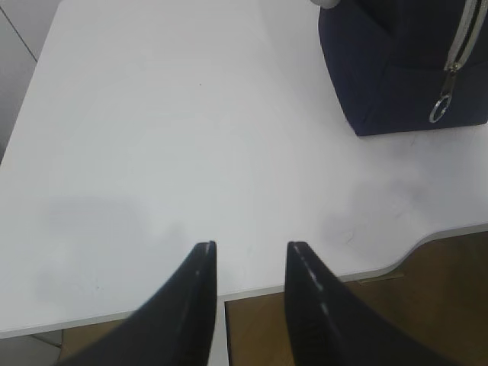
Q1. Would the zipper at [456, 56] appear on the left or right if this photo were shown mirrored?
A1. left

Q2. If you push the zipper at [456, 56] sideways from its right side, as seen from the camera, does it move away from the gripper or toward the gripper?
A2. toward the gripper

